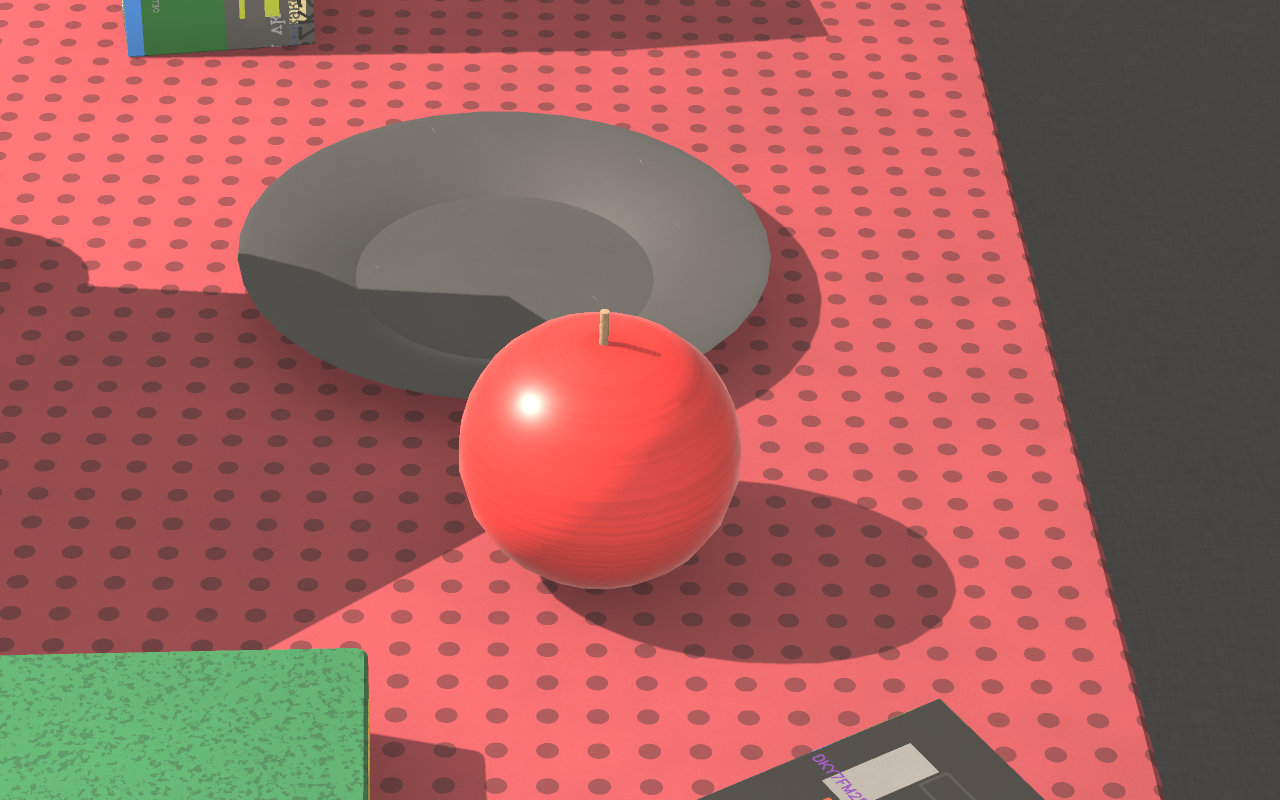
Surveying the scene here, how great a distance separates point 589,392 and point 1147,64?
1781mm

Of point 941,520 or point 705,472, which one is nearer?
point 705,472

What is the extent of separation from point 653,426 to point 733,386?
0.412ft

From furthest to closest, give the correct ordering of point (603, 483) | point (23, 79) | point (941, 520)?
point (23, 79) → point (941, 520) → point (603, 483)

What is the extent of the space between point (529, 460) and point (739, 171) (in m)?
0.251

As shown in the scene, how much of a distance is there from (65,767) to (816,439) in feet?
0.867

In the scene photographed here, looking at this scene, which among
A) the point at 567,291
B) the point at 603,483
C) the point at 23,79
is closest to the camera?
the point at 603,483

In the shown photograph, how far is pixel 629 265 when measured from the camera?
0.922 metres

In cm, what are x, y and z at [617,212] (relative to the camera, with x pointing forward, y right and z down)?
(94.5, -0.7, -6.1)

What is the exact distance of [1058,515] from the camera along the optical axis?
2.727 feet

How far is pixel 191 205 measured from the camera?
0.950 meters

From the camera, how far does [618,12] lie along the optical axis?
1.068m

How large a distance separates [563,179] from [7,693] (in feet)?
1.031

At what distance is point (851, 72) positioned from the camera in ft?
3.405

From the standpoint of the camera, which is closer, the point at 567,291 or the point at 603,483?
the point at 603,483

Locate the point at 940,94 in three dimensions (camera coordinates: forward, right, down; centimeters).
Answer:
(102.7, 10.7, -10.9)

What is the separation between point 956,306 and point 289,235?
8.40 inches

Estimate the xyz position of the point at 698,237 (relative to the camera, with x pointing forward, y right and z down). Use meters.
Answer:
(0.925, 0.019, -0.052)

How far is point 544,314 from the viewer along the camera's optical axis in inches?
35.36

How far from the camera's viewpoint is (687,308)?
891mm

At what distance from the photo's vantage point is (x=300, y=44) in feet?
3.408

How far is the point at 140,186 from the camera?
0.958 meters
